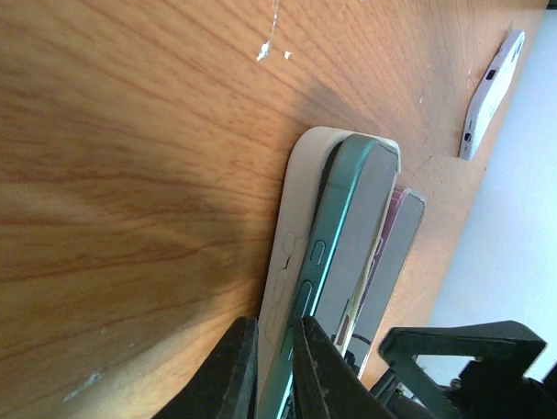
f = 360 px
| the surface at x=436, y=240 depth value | 44.5 centimetres |
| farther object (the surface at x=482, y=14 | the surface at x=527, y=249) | The surface at x=527, y=249 |
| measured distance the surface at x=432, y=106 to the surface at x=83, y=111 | 22.3 centimetres |
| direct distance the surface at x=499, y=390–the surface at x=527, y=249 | 64.3 centimetres |
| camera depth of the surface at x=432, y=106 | 23.0 centimetres |
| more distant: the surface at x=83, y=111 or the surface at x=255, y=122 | The surface at x=255, y=122 |
